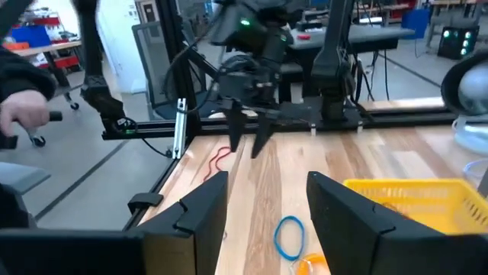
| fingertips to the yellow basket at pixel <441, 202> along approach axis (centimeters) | 19 |
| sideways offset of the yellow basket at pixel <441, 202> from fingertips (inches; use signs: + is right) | +10 |
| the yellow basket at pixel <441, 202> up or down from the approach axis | down |
